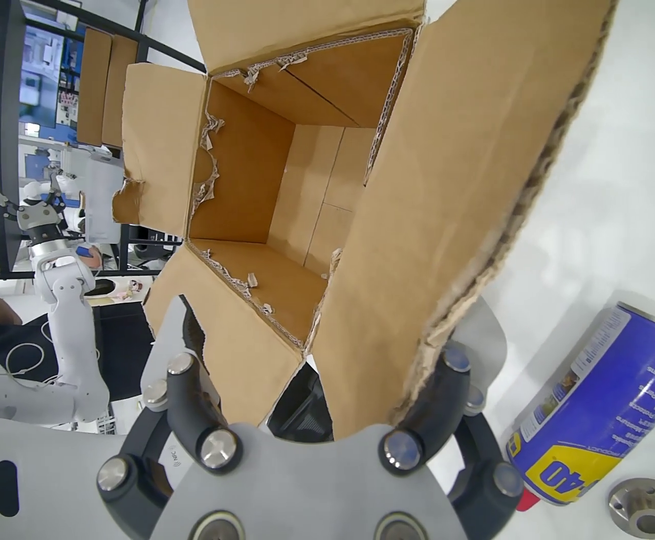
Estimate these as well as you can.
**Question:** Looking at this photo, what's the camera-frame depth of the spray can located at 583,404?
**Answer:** 166 mm

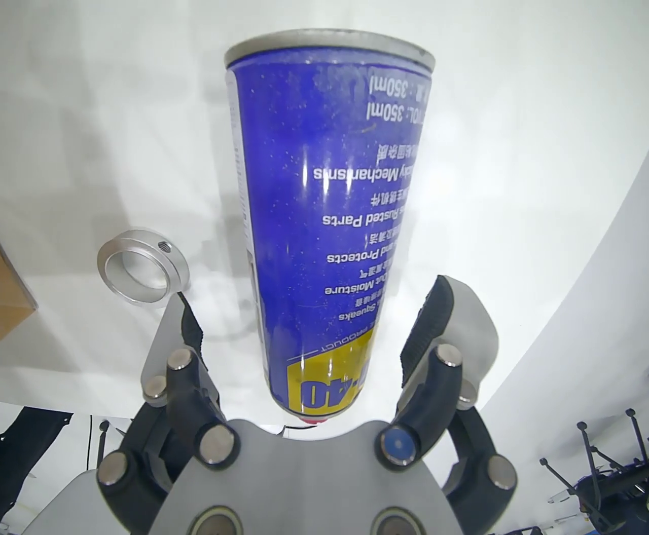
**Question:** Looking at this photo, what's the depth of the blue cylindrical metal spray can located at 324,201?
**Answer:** 78 mm

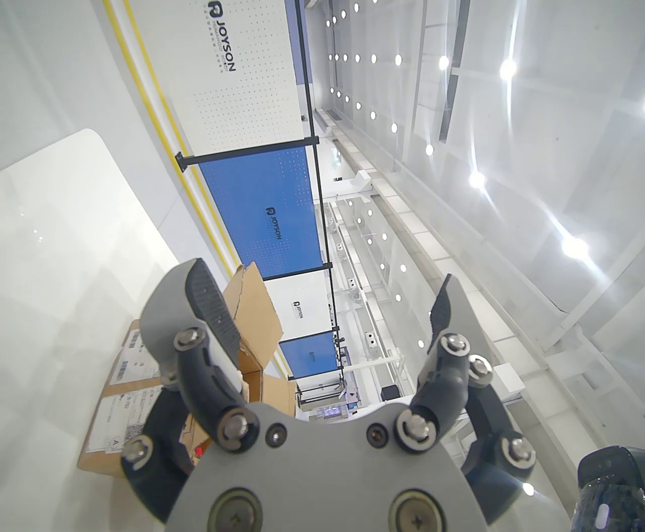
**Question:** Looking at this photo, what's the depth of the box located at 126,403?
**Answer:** 325 mm

